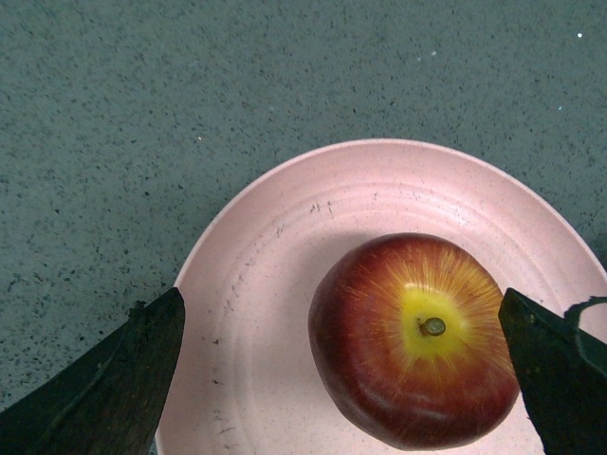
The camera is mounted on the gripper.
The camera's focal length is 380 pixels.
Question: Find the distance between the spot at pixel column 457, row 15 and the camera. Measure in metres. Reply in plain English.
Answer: Close to 0.280 m.

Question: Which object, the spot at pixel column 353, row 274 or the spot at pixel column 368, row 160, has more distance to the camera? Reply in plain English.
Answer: The farther one is the spot at pixel column 368, row 160.

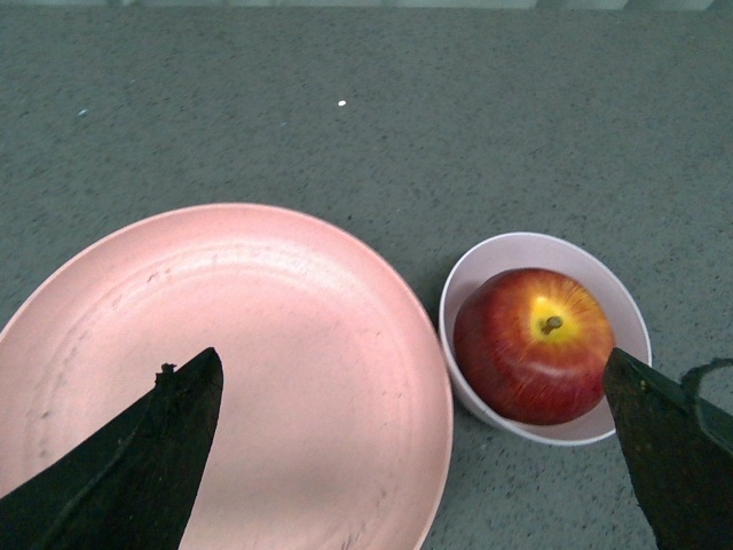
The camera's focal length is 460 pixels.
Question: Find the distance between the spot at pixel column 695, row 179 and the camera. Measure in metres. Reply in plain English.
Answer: Close to 0.392 m.

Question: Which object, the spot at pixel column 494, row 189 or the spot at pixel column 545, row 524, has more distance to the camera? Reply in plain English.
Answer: The farther one is the spot at pixel column 494, row 189.

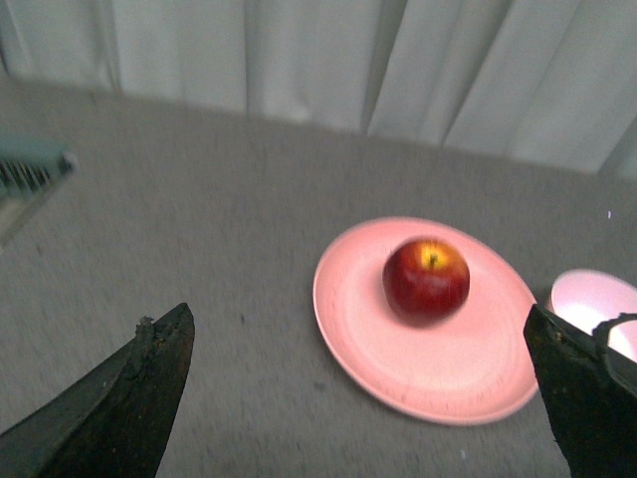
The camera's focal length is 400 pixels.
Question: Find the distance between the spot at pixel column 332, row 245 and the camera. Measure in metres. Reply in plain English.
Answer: Close to 0.414 m.

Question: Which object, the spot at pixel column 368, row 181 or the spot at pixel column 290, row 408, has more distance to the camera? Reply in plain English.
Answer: The farther one is the spot at pixel column 368, row 181.

